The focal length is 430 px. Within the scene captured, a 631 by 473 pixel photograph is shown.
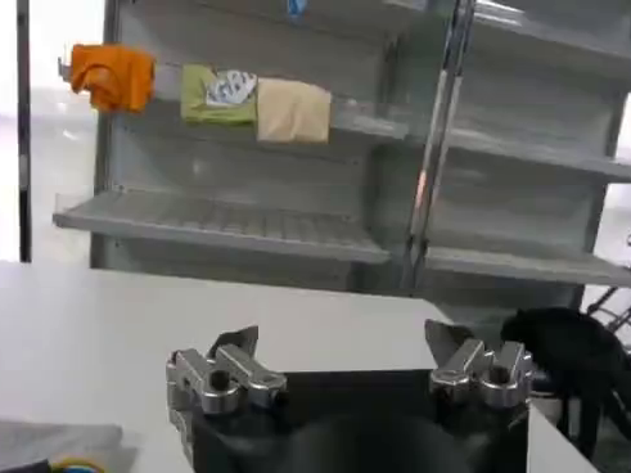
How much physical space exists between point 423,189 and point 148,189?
955 millimetres

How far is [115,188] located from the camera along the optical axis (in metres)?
1.495

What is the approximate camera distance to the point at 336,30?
1.477 meters

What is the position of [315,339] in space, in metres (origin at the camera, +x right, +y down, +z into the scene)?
(0.000, 0.125, 0.516)

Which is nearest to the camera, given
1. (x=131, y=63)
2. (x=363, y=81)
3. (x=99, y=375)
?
(x=99, y=375)

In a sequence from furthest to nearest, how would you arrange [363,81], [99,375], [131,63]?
[363,81] > [131,63] > [99,375]

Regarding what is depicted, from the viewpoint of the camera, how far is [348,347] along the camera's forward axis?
50.9 cm

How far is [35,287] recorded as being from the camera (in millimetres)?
546

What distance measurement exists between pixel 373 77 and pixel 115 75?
0.858 m

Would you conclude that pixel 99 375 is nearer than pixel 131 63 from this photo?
Yes

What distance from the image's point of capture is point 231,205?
151.2 centimetres

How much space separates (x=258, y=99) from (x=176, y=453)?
95.5 cm

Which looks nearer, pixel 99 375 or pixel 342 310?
pixel 99 375

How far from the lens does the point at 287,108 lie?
113.1 cm

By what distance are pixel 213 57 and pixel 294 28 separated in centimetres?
29.1

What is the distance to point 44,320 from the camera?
0.471 metres

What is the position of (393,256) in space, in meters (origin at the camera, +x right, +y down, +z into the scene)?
(0.233, 0.059, 1.257)

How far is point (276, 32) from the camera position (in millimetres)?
1463

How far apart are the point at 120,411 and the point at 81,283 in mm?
290

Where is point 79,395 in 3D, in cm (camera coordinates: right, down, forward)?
(-19.7, 13.2, 35.9)

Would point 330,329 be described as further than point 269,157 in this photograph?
No

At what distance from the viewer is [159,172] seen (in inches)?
59.35

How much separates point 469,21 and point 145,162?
1.102 metres
